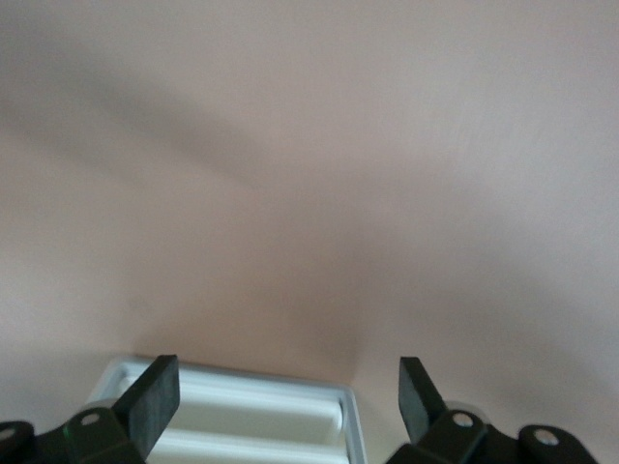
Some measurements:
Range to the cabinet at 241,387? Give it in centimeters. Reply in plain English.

The cabinet at 241,387 sits about 43.8 centimeters away.

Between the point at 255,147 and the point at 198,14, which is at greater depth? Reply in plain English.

That would be the point at 255,147.

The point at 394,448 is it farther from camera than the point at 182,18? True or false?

True

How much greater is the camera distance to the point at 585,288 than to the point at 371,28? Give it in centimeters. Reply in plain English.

The point at 585,288 sits 11.8 centimeters further back.

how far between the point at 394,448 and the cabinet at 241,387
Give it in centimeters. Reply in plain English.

Straight line: 24.7 centimeters.

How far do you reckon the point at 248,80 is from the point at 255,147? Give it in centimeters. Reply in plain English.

My estimate is 5.5 centimeters.

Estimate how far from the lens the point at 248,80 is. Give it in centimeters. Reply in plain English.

Its depth is about 30.8 centimeters.

